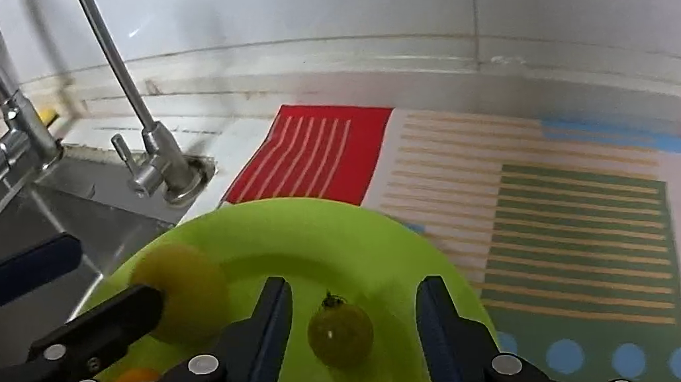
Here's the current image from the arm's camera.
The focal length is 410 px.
the green tomato at (341,330) measured width: 2.8 cm.
